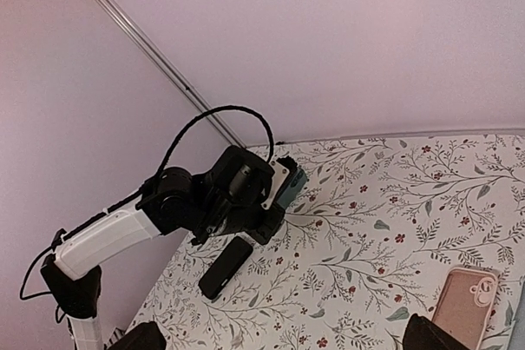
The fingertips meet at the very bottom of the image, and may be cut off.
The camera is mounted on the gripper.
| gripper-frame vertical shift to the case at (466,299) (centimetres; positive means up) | -17 |
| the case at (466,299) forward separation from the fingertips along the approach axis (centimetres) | 16 |
